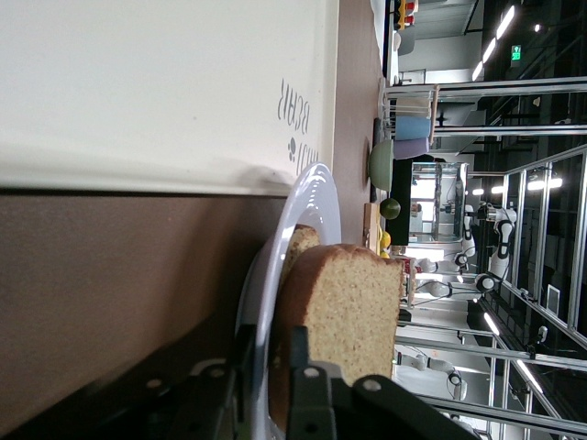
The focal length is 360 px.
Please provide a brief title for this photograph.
Robotic Gripper at Work
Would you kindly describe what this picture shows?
The image, which appears turned on its side, shows a dark gripper near slices of bread on a white plate beside a large white board or tray, with dishes, robot arms and a metal frame in the background.
Please tell me the depth of the spot at column 380, row 247 as seen from the camera.
117.9 cm
how far away is the spot at column 239, row 332 from the camera in this shot
15.3 cm
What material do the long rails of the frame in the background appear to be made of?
The rails appear to be made of metal.
